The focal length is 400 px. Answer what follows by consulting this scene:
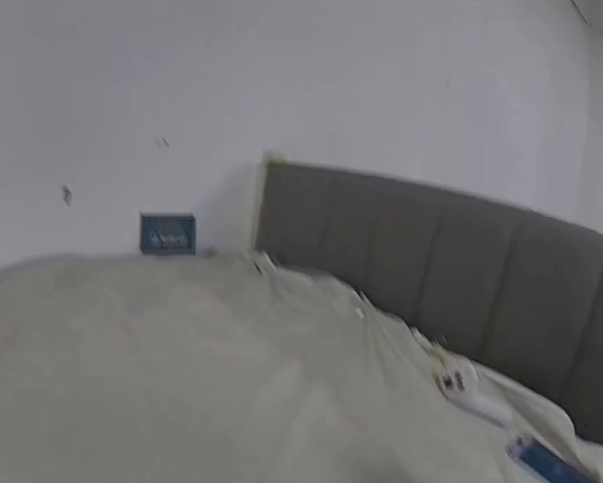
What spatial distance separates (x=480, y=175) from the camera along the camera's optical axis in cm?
227.0

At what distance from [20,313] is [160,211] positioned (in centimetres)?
62.6

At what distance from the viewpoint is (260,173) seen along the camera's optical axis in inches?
51.18

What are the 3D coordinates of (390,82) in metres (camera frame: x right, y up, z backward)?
(0.393, 0.681, -1.651)

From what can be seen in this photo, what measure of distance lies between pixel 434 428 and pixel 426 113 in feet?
5.426

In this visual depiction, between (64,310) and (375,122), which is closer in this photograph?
(64,310)

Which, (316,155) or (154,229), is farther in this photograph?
(316,155)

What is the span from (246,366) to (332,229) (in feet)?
1.710

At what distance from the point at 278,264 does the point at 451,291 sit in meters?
0.527

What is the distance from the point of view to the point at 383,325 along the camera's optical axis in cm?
75.7

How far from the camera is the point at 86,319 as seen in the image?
1.943 feet

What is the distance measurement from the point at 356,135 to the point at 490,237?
1.000 m

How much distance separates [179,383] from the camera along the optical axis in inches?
18.41

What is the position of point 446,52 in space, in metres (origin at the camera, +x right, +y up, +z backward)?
(0.740, 0.958, -1.853)

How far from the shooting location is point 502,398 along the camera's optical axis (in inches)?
22.11

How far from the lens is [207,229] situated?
126.8cm

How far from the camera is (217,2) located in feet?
3.705

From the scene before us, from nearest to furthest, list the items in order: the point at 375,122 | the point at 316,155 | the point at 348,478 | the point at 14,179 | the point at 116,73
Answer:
1. the point at 348,478
2. the point at 14,179
3. the point at 116,73
4. the point at 316,155
5. the point at 375,122

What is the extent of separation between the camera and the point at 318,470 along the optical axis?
1.208 feet

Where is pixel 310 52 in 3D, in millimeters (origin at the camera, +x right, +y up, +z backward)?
(59, 682, -1379)

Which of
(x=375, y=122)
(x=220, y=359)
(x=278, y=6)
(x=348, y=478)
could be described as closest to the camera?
(x=348, y=478)

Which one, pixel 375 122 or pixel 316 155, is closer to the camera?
pixel 316 155

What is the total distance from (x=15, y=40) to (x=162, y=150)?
20.81 inches
